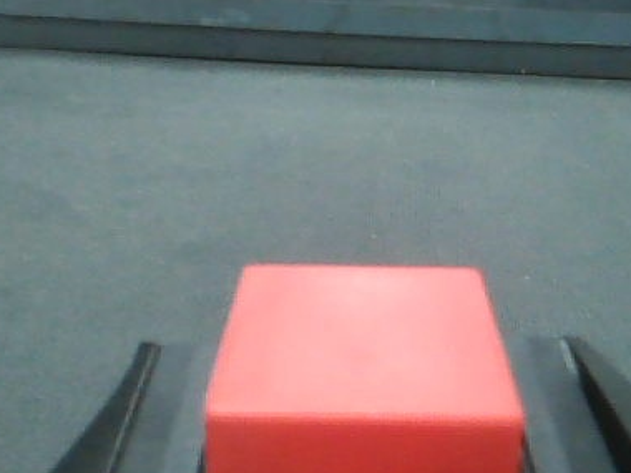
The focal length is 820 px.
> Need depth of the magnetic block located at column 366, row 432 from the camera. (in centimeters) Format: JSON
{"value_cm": 8.6}
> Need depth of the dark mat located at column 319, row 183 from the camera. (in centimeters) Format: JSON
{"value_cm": 69.0}
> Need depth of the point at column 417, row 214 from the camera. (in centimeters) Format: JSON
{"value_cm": 64.3}
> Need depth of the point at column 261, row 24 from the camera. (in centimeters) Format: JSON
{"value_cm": 95.8}
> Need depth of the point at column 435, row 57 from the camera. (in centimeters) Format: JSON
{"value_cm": 94.8}
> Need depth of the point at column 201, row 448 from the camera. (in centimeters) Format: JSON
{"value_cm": 9.5}
